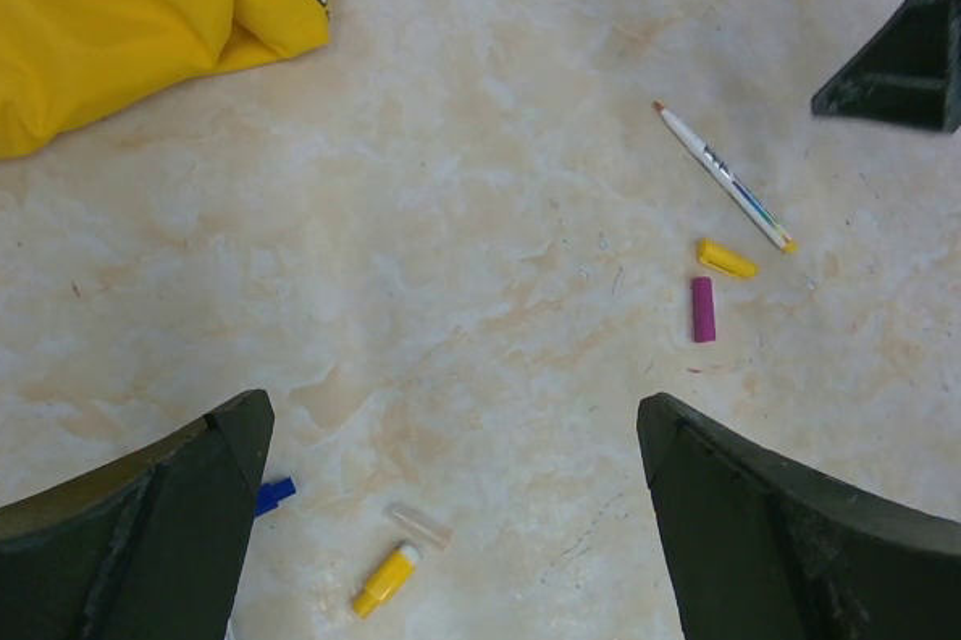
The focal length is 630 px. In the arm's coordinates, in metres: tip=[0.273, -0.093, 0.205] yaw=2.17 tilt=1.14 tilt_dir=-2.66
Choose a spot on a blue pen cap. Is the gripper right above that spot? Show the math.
Blue pen cap: pixel (273, 490)
Where the gripper would land: (374, 454)
Error right in the picture ≈ -0.049 m
Error up in the picture ≈ -0.019 m
Picture right, in the arm's axes = (cos(yaw), sin(yaw)) = (cos(2.17), sin(2.17)) = (-0.564, 0.826)
Picture up, in the arm's axes = (-sin(yaw), cos(yaw)) = (-0.826, -0.564)
Move = error right · picture right + error up · picture up = -0.049 · (-0.564, 0.826) + (-0.019) · (-0.826, -0.564) = (0.043, -0.030) m
Goal = tip + move = (0.273, -0.093) + (0.043, -0.030) = (0.316, -0.123) m
Length of the move = √(0.043² + (-0.030)²) = 0.052 m
Lined up (within 0.02 m)? 0.052 ≥ 0.02, so no
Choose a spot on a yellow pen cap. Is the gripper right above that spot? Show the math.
Yellow pen cap: pixel (714, 256)
Where the gripper would land: (374, 454)
Error right in the picture ≈ 0.210 m
Error up in the picture ≈ 0.124 m
Picture right, in the arm's axes = (cos(yaw), sin(yaw)) = (cos(2.17), sin(2.17)) = (-0.564, 0.826)
Picture up, in the arm's axes = (-sin(yaw), cos(yaw)) = (-0.826, -0.564)
Move = error right · picture right + error up · picture up = 0.210 · (-0.564, 0.826) + 0.124 · (-0.826, -0.564) = (-0.221, 0.104) m
Goal = tip + move = (0.273, -0.093) + (-0.221, 0.104) = (0.052, 0.011) m
Length of the move = √((-0.221)² + 0.104²) = 0.244 m
Lined up (within 0.02 m)? 0.244 ≥ 0.02, so no
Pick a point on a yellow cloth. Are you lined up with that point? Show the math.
Yellow cloth: pixel (50, 33)
Where the gripper would land: (374, 454)
Error right in the picture ≈ -0.159 m
Error up in the picture ≈ 0.182 m
Picture right, in the arm's axes = (cos(yaw), sin(yaw)) = (cos(2.17), sin(2.17)) = (-0.564, 0.826)
Picture up, in the arm's axes = (-sin(yaw), cos(yaw)) = (-0.826, -0.564)
Move = error right · picture right + error up · picture up = -0.159 · (-0.564, 0.826) + 0.182 · (-0.826, -0.564) = (-0.061, -0.234) m
Goal = tip + move = (0.273, -0.093) + (-0.061, -0.234) = (0.212, -0.327) m
Length of the move = √((-0.061)² + (-0.234)²) = 0.242 m
Lined up (within 0.02 m)? 0.242 ≥ 0.02, so no
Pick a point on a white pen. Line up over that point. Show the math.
White pen: pixel (705, 154)
Where the gripper would land: (374, 454)
Error right in the picture ≈ 0.214 m
Error up in the picture ≈ 0.199 m
Picture right, in the arm's axes = (cos(yaw), sin(yaw)) = (cos(2.17), sin(2.17)) = (-0.564, 0.826)
Picture up, in the arm's axes = (-sin(yaw), cos(yaw)) = (-0.826, -0.564)
Move = error right · picture right + error up · picture up = 0.214 · (-0.564, 0.826) + 0.199 · (-0.826, -0.564) = (-0.285, 0.065) m
Goal = tip + move = (0.273, -0.093) + (-0.285, 0.065) = (-0.012, -0.028) m
Length of the move = √((-0.285)² + 0.065²) = 0.292 m
Lined up to begin with (within 0.02 m)? 0.292 ≥ 0.02, so no
